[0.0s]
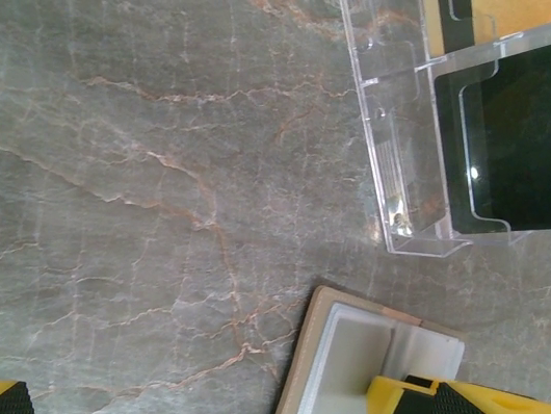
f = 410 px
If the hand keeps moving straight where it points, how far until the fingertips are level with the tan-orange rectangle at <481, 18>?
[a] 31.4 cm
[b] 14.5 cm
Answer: [b]
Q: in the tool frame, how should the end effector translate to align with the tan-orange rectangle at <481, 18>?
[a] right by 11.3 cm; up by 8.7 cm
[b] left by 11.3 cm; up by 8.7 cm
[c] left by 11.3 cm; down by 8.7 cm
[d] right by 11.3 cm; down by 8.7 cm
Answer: [a]
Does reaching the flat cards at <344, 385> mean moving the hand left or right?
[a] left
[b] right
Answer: [b]
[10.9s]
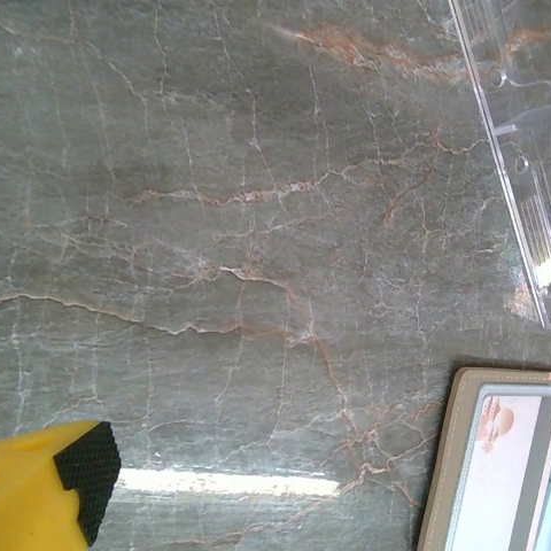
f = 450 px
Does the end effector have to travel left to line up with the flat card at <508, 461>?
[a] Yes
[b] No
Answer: [b]
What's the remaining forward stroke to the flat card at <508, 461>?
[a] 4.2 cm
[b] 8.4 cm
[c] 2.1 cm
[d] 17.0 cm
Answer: [b]
